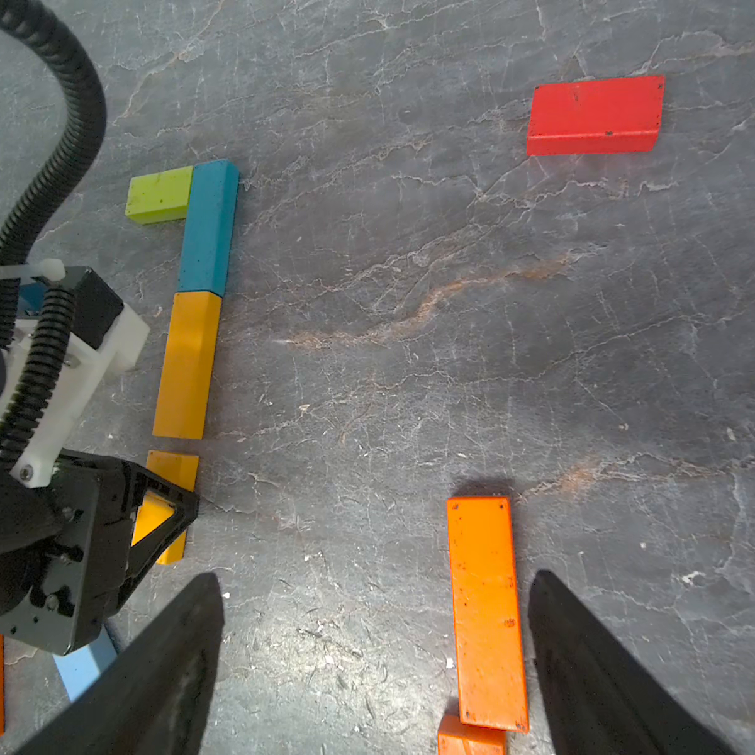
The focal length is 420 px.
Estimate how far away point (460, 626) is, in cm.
19.4
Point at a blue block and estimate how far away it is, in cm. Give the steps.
Pixel: (209, 225)
Endpoints: (201, 290), (217, 160)
Apparent span = sqrt((217 - 201)**2 + (290 - 160)**2) = 131 px
Physical span ~ 8.8 cm
Distance from the camera = focal length * physical span / apparent span = 420 * 8.8 / 131 = 28.2 cm
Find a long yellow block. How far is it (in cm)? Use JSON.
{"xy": [187, 362], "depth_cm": 27.6}
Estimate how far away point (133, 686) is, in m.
0.065
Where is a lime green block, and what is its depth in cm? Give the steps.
Pixel: (160, 194)
Endpoints: (157, 173), (163, 222)
Apparent span = sqrt((163 - 157)**2 + (222 - 173)**2) = 49 px
Physical span ~ 3.5 cm
Distance from the camera = focal length * physical span / apparent span = 420 * 3.5 / 49 = 30.0 cm
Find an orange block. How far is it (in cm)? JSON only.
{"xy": [484, 608], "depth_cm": 19.2}
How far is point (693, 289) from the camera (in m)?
0.199
